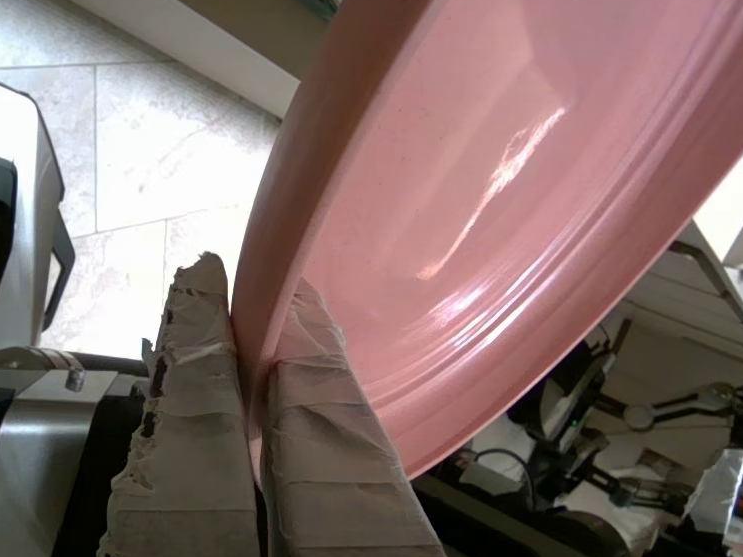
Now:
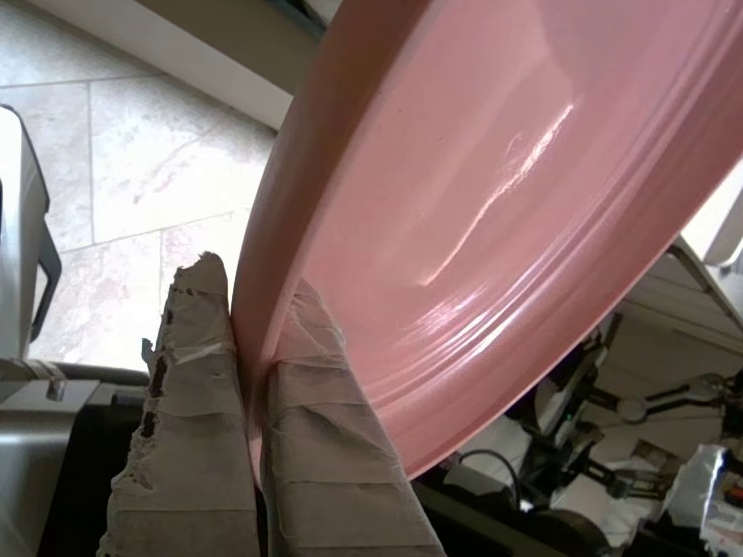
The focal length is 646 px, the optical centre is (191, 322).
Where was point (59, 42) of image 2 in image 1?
[66, 23]
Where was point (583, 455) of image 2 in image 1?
[587, 462]
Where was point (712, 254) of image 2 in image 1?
[732, 255]
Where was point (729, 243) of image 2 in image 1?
out of view
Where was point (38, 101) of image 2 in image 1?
[43, 83]
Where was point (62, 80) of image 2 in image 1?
[68, 63]
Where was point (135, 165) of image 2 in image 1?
[140, 152]
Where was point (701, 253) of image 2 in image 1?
[721, 254]
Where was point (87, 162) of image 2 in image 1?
[91, 148]
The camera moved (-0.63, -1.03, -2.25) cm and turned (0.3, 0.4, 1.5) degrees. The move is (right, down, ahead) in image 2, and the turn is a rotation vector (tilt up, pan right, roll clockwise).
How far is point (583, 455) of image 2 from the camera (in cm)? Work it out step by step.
In image 1: (587, 462)
Lens distortion: small
With the camera's turn undone = (587, 462) rotated by (-0.3, -0.4, -1.5) degrees = (585, 455)
Parallax in x = 585 − 583 = 2 px, too small to triangulate
Depth by eye ≈ 331.4 cm
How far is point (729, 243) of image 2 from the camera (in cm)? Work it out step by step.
In image 1: out of view, so can't triangulate
Depth by eye ≈ 85.0 cm
